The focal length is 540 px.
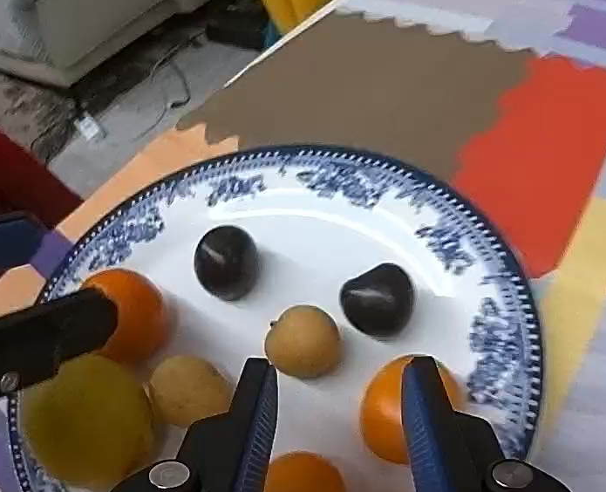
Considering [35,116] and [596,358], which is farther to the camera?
[35,116]

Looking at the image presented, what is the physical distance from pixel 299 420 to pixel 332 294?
2.21 inches

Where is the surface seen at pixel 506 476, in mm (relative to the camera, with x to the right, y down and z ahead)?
(31, 36, 74)

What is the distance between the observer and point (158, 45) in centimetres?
204.6

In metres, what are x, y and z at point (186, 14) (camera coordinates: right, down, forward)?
(-0.526, -1.010, 2.177)

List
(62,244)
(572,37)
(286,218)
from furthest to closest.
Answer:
(572,37), (62,244), (286,218)

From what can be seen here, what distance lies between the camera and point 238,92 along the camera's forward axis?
34.3 cm

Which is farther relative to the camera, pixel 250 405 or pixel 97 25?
pixel 97 25

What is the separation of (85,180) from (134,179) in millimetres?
1398

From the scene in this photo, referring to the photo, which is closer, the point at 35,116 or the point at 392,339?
the point at 392,339

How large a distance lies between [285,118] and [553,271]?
0.586 feet

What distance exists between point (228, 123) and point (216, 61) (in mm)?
1693

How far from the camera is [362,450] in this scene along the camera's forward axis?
0.18 m

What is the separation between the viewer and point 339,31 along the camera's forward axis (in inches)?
14.93

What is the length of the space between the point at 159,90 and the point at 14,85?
0.92m

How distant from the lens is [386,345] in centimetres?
20.2

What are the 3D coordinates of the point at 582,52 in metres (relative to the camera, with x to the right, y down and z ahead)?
(0.191, -0.133, 0.317)

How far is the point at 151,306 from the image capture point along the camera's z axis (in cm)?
21.0

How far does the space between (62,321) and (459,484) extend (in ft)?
0.32

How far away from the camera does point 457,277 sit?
209 mm

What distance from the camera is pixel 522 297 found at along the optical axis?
0.19 meters

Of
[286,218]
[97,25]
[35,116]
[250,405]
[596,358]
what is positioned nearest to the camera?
[250,405]

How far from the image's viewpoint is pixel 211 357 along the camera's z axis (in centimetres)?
21.5
